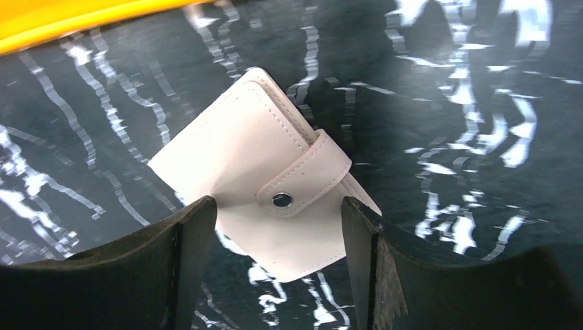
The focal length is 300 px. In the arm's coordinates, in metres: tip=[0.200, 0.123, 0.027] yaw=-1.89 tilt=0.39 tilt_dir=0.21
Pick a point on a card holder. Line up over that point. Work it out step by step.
Card holder: at (249, 157)
Where the gripper would land: (276, 203)
Gap right in the image ≈ -0.012 m
Gap up in the image ≈ 0.023 m
Image right, in the arm's axes = (cos(yaw), sin(yaw)) = (cos(-1.89), sin(-1.89)) = (-0.314, -0.949)
Image up, in the arm's axes = (-sin(yaw), cos(yaw)) = (0.949, -0.314)
Move = gap right × image right + gap up × image up = -0.012 × (-0.314, -0.949) + 0.023 × (0.949, -0.314) = (0.026, 0.004) m
New position = tip + move = (0.200, 0.123) + (0.026, 0.004) = (0.226, 0.127) m
Length of the move = √(0.026² + 0.004²) = 0.026 m
Lined up before the move (within 0.02 m)? 0.026 ≥ 0.02, so no
